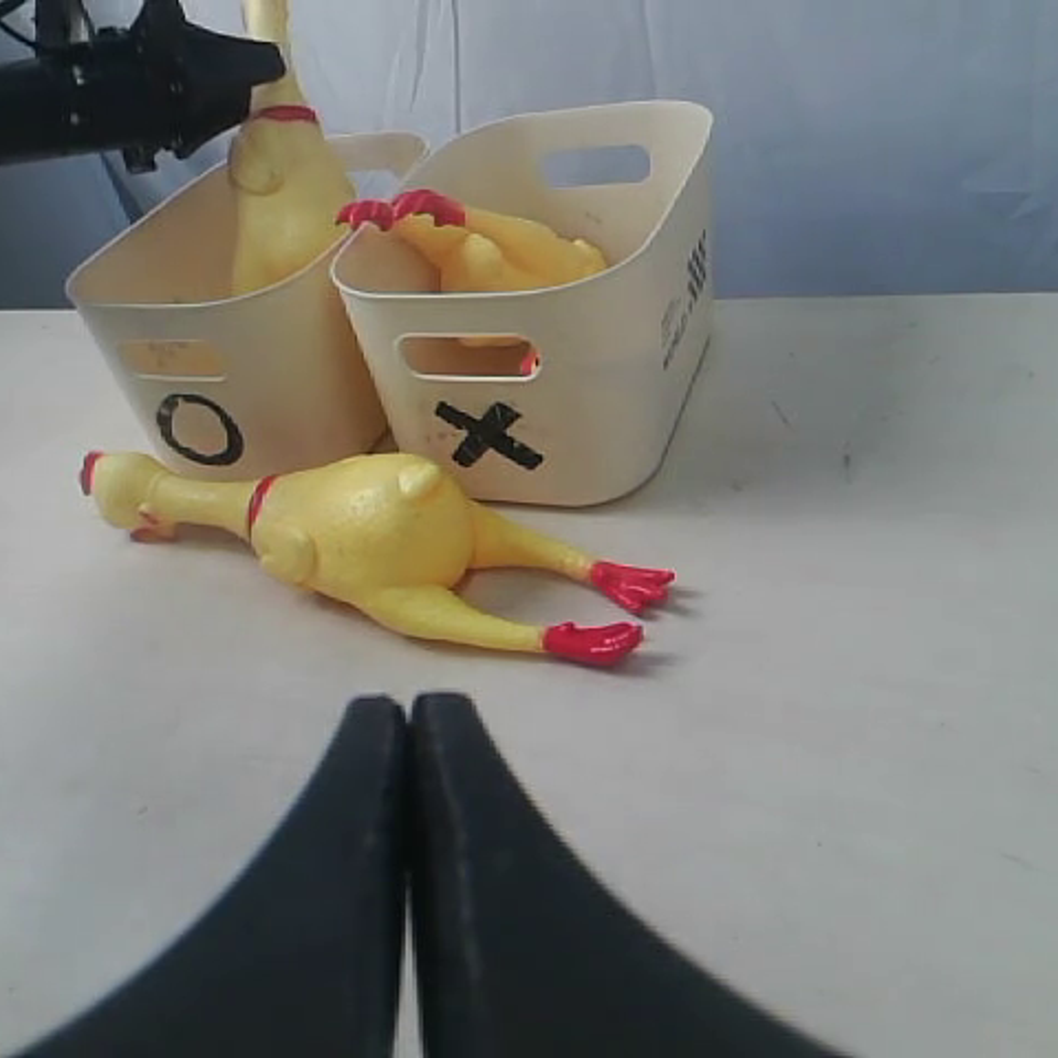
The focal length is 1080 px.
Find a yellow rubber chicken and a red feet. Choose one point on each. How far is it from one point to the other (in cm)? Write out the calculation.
Yellow rubber chicken: pixel (380, 534), depth ≈ 54.0 cm
Red feet: pixel (600, 649), depth ≈ 49.8 cm
Gap across the image ≈ 11.4 cm
Depth gap = 54.0 - 49.8 = 4.2 cm
Distance = √(gap across the image² + depth gap²) = √(11.4² + 4.2²) = 12.1 cm
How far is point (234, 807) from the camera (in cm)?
49.4
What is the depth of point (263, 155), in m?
0.65
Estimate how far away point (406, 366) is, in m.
0.57
